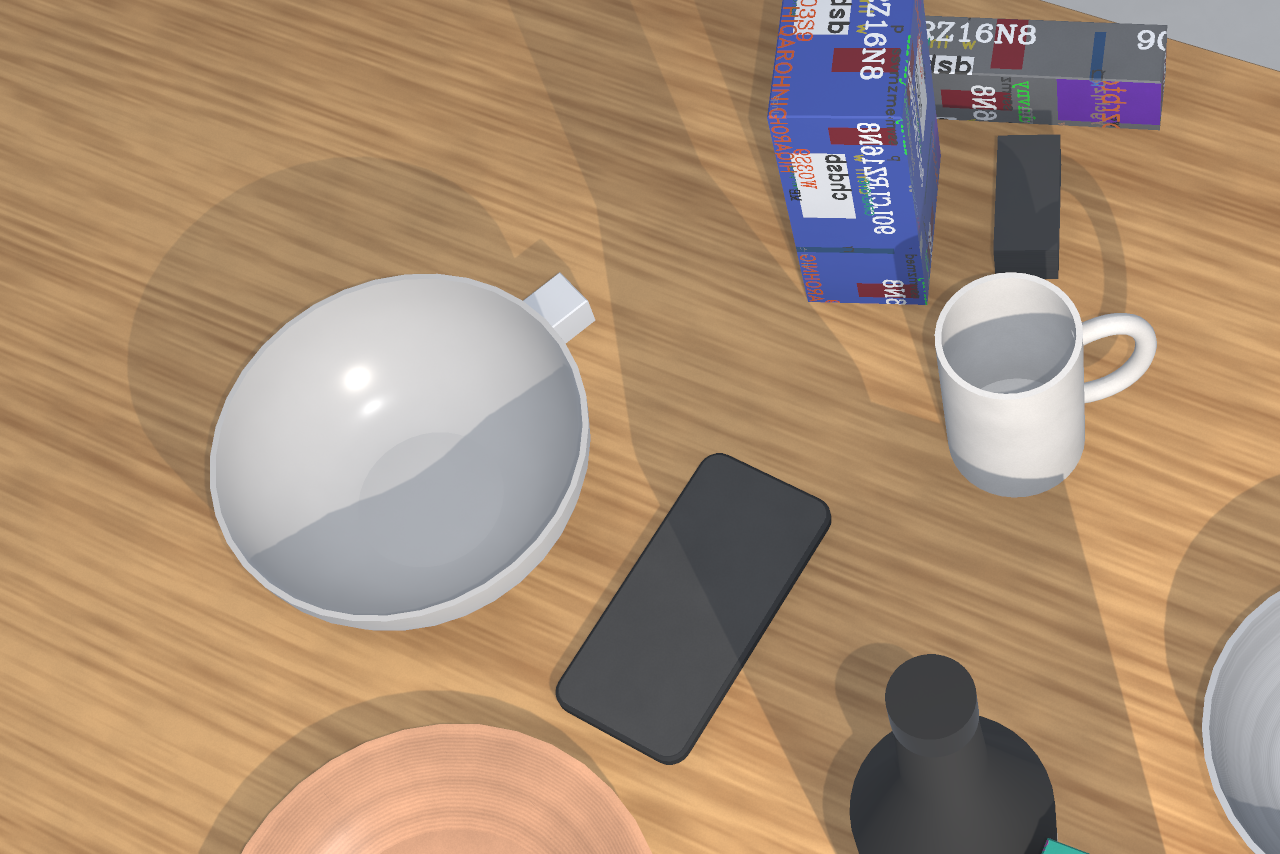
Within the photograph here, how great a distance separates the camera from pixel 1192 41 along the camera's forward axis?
1.946 metres

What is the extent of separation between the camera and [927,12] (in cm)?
126.3

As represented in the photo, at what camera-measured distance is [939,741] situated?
0.756 m

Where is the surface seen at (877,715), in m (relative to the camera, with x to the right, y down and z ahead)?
(0.111, 0.134, 1.081)

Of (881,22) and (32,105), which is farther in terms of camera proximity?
(32,105)

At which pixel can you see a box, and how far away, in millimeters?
[857, 147], 1060 millimeters

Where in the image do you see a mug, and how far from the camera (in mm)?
(1019, 355), 1124 mm

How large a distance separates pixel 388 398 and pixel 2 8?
1.292 ft

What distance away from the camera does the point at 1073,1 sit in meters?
1.987

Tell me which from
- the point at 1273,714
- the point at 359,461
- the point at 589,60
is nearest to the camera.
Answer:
the point at 1273,714

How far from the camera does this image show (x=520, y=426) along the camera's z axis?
1174 mm

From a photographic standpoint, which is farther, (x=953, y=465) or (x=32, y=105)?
(x=32, y=105)

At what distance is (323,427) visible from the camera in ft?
3.893

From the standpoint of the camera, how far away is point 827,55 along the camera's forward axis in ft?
3.470

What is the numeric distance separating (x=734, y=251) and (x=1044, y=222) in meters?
0.163

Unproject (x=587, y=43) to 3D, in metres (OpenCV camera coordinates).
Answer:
(-0.029, -0.214, 1.295)

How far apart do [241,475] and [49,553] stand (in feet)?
0.417

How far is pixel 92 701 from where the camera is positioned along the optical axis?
45.56 inches

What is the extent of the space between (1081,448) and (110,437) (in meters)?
0.506
